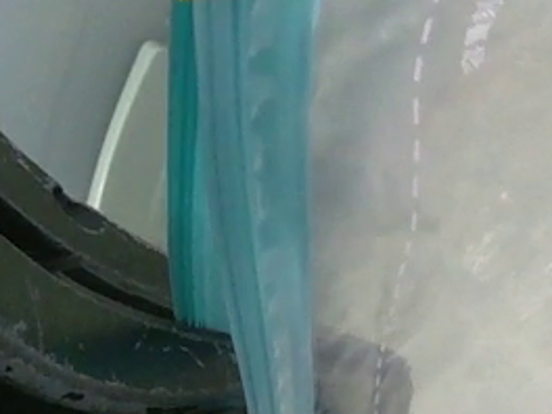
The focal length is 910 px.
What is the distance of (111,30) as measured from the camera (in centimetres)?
41.8

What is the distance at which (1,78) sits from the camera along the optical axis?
15.99 inches

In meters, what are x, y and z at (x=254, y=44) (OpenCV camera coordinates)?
(-0.002, -0.015, 0.086)

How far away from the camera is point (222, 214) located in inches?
4.00

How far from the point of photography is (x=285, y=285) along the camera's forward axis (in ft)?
0.375

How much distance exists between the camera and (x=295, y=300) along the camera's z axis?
0.118 m

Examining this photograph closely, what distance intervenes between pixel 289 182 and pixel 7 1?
12.71 inches

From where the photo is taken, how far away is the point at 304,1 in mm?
85

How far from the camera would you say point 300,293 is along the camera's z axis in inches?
4.64

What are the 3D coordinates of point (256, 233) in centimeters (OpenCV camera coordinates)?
(-0.2, 0.3, 10.5)

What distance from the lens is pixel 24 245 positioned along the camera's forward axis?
0.404ft

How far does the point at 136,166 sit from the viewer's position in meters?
0.419

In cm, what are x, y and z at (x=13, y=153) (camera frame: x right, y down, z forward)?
(-3.4, -0.7, 13.1)
